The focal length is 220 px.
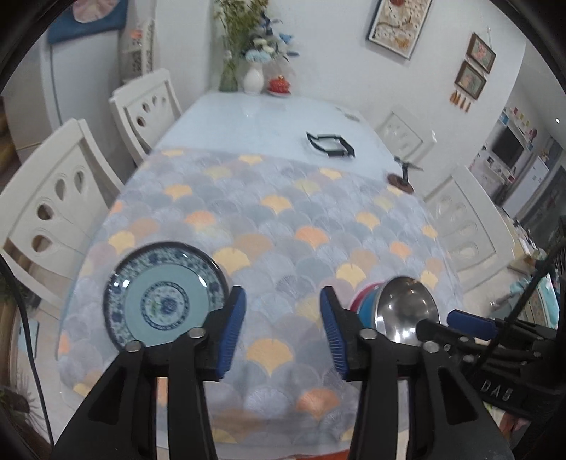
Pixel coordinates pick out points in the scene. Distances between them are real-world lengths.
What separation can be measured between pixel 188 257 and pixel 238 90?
0.924 m

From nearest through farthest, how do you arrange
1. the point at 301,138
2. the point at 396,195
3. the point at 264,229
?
the point at 264,229
the point at 396,195
the point at 301,138

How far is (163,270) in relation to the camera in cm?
26.8

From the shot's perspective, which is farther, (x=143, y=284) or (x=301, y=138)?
(x=301, y=138)

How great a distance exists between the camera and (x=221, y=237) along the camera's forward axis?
0.339 m

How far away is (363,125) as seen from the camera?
0.851 meters

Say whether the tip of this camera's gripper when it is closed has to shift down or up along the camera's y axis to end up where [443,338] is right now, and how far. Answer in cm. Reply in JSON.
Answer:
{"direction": "down", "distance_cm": 3.6}

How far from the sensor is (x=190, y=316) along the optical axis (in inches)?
9.47

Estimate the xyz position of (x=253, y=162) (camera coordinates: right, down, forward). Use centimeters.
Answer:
(-6.2, -16.8, 47.3)

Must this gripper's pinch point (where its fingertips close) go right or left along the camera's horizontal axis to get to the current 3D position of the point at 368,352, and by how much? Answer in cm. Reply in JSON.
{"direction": "right", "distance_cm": 3.3}

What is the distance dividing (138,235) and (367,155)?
0.684 m

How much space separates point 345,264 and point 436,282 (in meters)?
0.224

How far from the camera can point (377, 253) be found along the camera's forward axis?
0.381m

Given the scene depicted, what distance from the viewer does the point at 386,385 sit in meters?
0.050

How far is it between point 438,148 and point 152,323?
1.677m

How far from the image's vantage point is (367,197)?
0.477 metres

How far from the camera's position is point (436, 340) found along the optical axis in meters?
0.111

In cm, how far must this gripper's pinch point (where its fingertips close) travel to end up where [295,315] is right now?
17.1

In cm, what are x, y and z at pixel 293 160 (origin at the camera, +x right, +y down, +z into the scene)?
(3.3, -19.4, 53.0)

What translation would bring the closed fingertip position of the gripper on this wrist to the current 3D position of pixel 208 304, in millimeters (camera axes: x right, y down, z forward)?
(-91, 51, 123)

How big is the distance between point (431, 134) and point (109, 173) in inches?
41.10

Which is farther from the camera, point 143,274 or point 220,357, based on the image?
point 143,274

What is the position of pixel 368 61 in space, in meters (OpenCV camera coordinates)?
(0.439, -0.871, 0.756)

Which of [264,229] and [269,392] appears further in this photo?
[264,229]

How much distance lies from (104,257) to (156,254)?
0.109m

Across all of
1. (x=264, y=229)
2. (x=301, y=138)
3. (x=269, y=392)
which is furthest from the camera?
(x=301, y=138)

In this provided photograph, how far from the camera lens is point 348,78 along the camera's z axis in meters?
0.848
